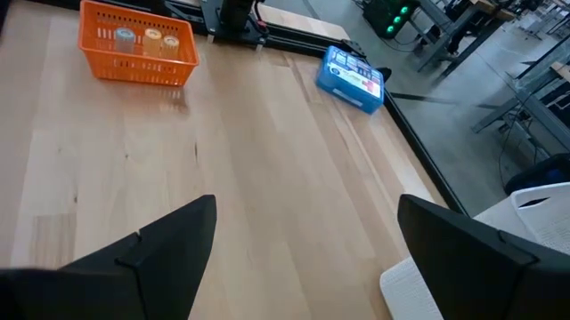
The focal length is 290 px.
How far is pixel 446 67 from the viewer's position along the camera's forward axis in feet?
11.676

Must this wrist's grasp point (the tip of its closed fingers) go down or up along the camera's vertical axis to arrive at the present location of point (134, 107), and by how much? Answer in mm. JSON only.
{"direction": "up", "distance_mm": 91}

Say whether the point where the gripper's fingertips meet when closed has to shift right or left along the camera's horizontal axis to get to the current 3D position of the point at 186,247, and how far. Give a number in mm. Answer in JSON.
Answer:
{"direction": "left", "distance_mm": 38}

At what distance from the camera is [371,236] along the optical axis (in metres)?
0.450

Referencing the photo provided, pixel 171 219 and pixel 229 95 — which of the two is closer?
pixel 171 219

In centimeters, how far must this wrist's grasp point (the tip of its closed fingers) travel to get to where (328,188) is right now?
37.0

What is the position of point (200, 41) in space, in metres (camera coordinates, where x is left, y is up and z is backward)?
(0.162, 0.229, -0.563)

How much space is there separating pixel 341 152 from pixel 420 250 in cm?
45.7

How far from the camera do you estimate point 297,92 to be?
0.595 m

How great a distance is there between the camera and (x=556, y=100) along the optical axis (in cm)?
253.3

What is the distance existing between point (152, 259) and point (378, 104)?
0.644 metres

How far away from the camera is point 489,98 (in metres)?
3.564

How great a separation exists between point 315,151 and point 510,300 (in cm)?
45.6

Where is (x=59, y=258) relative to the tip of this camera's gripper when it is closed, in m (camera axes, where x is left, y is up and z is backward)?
(0.225, -0.077, -0.163)

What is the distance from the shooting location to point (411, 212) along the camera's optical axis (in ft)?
0.320

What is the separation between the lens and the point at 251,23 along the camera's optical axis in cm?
62.8

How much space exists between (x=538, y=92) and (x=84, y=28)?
3545mm

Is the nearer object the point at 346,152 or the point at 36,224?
the point at 36,224

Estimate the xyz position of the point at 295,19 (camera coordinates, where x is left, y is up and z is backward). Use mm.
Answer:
(-31, 371, -767)

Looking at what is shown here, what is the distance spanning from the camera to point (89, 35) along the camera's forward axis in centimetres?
40.7

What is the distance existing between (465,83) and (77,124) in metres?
4.149

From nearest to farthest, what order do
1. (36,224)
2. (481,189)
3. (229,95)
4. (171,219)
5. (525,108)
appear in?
1. (171,219)
2. (36,224)
3. (229,95)
4. (481,189)
5. (525,108)

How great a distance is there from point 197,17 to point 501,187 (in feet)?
9.287

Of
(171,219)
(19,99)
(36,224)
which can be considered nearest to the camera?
(171,219)

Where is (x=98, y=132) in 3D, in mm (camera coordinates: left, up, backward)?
(237, 33, -366)

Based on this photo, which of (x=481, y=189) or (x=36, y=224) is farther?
(x=481, y=189)

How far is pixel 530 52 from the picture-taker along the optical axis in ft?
12.889
